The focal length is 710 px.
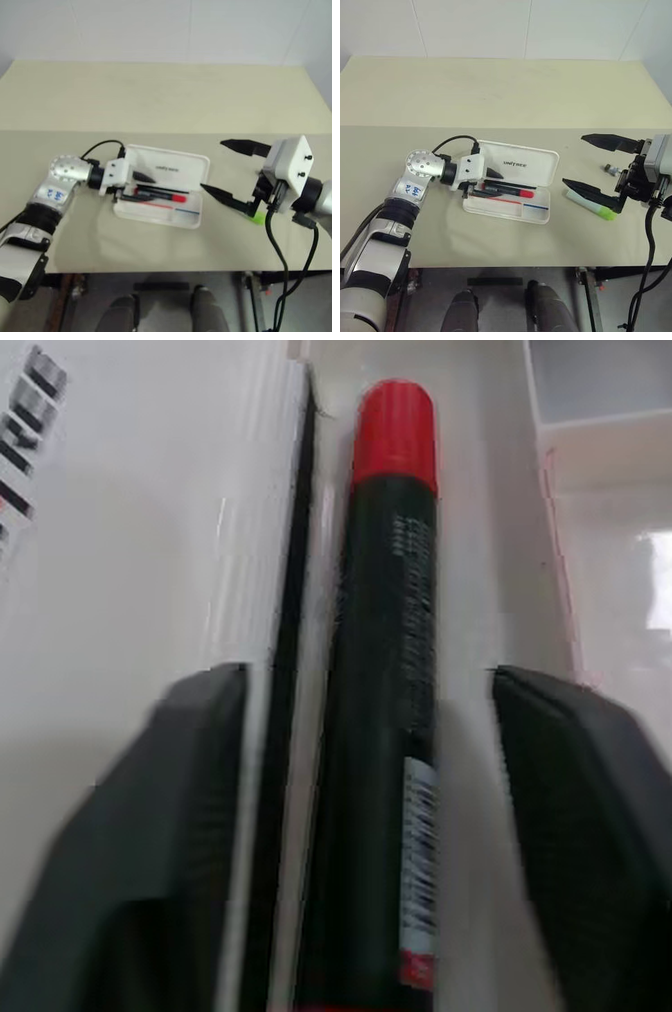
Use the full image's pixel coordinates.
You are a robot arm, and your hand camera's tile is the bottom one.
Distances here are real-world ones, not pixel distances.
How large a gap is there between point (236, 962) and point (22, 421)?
0.08 meters

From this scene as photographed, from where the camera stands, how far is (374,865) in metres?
0.09

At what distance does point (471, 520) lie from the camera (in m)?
0.13

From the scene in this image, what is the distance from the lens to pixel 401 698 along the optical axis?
4.15 inches

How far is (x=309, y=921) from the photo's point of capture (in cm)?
9.5

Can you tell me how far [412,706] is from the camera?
0.345 ft

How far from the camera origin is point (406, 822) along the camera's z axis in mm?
97

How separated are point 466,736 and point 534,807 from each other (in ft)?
0.07

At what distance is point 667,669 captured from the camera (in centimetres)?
11.2

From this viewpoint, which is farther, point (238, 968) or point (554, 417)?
point (554, 417)

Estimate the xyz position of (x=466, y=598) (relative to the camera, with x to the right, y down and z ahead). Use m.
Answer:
(0.023, -0.014, 0.126)

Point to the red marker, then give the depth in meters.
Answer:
(378,733), 0.103 meters

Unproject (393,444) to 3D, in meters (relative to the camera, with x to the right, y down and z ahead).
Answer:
(0.011, -0.043, 0.131)

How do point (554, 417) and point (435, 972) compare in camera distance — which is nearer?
point (435, 972)

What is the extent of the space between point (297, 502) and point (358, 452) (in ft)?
0.05

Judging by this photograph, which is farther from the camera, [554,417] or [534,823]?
[554,417]

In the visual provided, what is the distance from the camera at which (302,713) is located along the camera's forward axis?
118mm
